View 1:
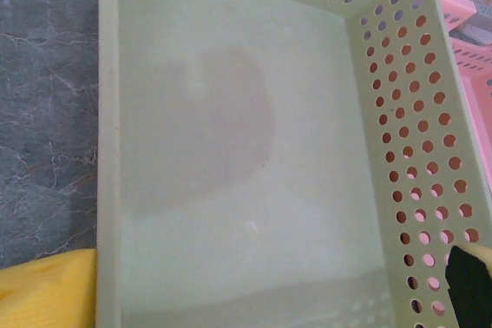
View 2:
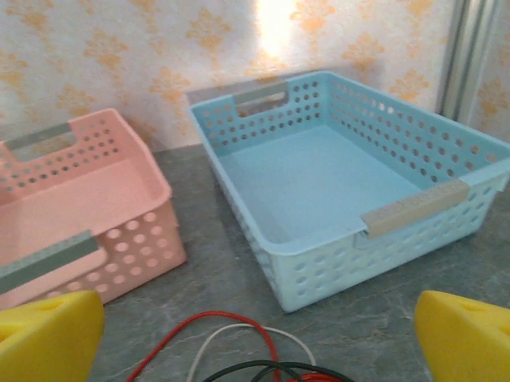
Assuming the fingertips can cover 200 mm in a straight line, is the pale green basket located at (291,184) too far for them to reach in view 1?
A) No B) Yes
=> A)
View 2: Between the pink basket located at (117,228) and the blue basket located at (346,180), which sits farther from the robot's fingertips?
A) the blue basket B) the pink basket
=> A)
